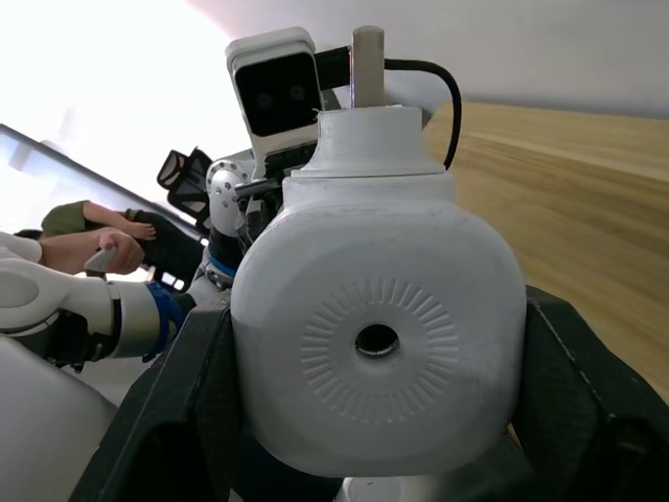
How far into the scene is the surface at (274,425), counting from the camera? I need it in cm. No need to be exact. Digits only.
8
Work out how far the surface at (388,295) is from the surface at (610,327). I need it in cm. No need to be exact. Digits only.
31
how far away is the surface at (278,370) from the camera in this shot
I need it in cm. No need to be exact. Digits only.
8
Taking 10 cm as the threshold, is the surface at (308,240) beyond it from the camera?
No.
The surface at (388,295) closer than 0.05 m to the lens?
No.
